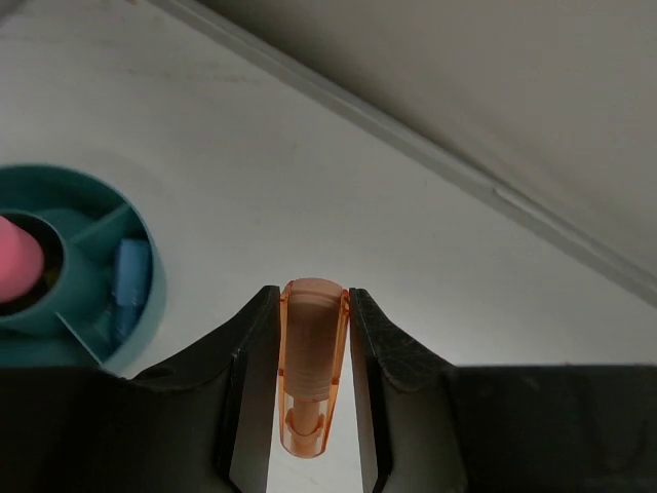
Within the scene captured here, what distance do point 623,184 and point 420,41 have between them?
24.9cm

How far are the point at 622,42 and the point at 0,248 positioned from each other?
16.16 inches

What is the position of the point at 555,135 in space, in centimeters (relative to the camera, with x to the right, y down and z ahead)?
(22.1, -11.5, 39.2)

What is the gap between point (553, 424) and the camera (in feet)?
0.102

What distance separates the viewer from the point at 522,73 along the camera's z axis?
354 millimetres

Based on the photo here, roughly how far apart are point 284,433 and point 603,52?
0.349m

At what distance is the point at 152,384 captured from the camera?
0.214ft

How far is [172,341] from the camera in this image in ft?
1.097

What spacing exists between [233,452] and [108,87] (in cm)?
42.2

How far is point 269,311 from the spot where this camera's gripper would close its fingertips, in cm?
3.6

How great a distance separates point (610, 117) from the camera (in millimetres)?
345

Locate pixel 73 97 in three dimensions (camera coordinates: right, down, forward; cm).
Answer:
(-24.3, -14.6, 37.5)

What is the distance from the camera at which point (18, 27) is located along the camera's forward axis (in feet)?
1.251

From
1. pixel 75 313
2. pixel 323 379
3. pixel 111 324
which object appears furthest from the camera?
pixel 111 324

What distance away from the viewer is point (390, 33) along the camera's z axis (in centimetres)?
40.1

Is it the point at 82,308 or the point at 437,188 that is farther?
the point at 437,188

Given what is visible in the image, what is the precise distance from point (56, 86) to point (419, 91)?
0.364m

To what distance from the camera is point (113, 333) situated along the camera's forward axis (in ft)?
0.907

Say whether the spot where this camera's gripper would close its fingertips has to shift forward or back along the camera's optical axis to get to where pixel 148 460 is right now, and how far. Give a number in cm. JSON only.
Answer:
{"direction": "back", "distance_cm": 10.4}

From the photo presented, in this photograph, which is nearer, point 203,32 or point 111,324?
point 111,324

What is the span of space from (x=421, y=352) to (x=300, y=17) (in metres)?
0.473

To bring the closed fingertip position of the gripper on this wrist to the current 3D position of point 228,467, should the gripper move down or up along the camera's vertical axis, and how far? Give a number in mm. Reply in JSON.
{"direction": "down", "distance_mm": 22}

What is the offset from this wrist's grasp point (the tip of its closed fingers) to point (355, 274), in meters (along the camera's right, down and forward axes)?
(0.030, 0.006, 0.245)

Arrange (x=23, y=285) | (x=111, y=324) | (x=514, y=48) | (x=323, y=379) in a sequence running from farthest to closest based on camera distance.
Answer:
(x=514, y=48), (x=111, y=324), (x=23, y=285), (x=323, y=379)

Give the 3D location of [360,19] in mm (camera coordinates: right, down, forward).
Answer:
(30, -238, 408)

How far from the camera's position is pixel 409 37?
392 millimetres

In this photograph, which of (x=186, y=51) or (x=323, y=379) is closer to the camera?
(x=323, y=379)
